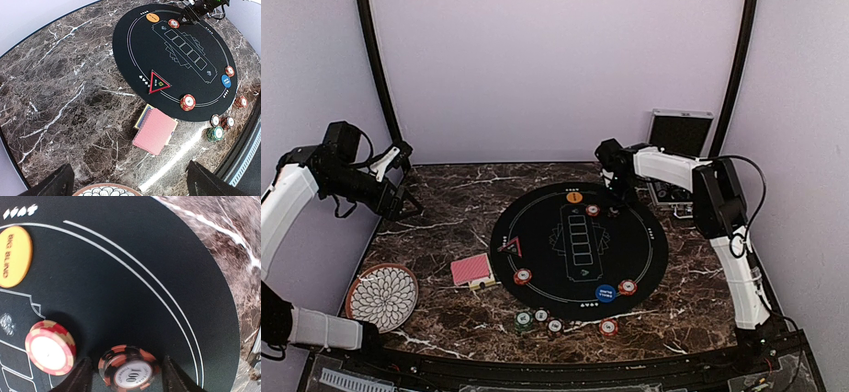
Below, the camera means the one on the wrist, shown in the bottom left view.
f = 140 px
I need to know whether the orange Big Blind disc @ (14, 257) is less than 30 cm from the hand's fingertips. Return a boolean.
true
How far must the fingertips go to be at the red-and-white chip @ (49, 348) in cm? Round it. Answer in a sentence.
The red-and-white chip @ (49, 348) sits 6 cm from the gripper's fingertips.
